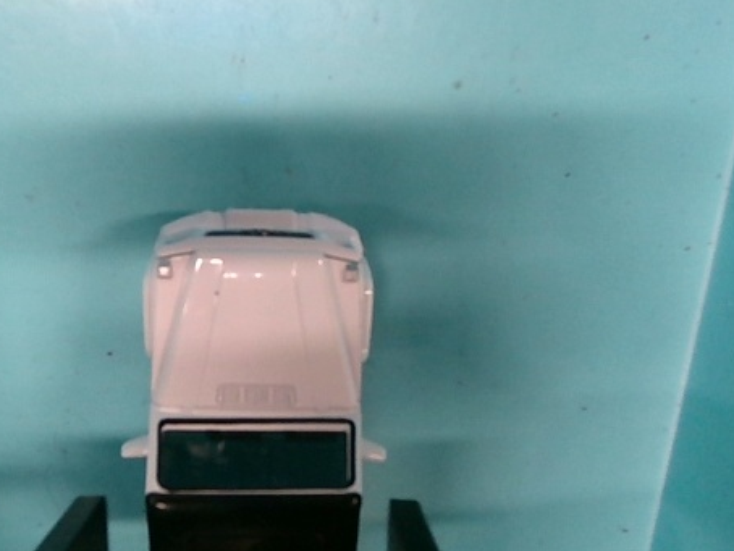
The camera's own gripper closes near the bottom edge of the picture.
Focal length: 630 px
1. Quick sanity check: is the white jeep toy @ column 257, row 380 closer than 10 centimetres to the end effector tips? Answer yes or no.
Yes.
